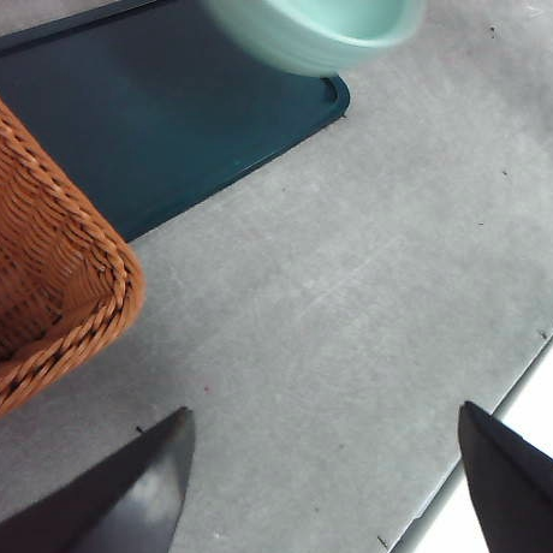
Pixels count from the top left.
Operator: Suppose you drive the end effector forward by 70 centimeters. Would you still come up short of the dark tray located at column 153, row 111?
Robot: No.
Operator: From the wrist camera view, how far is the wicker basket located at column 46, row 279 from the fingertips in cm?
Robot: 24.2 centimeters away.
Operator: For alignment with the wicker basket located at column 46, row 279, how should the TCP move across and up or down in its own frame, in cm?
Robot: You'd move 15.7 centimeters left and 3.0 centimeters down.
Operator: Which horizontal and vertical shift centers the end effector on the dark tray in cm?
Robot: 12.5 centimeters left and 5.3 centimeters up.
